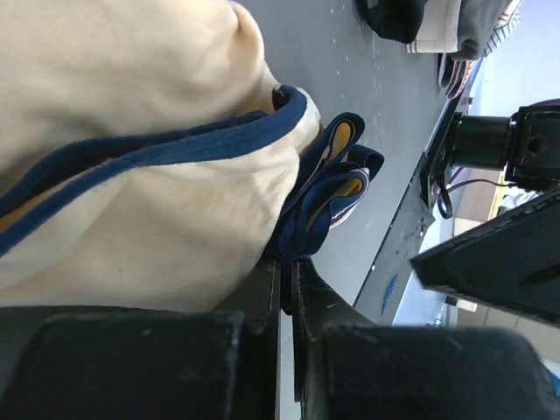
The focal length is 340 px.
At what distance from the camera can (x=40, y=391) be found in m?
0.03

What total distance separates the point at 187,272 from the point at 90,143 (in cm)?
4.7

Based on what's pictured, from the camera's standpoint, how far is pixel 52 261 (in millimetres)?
76

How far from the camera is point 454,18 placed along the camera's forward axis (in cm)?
22.1

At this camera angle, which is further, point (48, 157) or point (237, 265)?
point (237, 265)

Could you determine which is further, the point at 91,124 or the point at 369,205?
the point at 369,205

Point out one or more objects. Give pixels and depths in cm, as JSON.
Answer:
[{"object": "underwear", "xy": [158, 220], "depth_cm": 9.4}]

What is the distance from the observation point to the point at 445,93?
0.36 meters

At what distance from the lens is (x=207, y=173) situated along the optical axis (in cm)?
9.4

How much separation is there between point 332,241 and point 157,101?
0.15m

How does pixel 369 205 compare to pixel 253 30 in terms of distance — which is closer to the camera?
pixel 253 30

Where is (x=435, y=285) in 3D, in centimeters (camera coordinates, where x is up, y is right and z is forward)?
(-2.8, 5.7, 12.8)

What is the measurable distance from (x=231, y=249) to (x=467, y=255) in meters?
0.09

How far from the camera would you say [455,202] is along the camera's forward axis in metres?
0.61

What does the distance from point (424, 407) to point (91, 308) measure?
0.09 metres

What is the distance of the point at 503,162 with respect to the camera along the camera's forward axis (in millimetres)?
376

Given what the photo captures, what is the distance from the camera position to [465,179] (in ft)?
2.06

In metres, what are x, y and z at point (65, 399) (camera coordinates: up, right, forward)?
(-0.016, -0.019, 0.029)
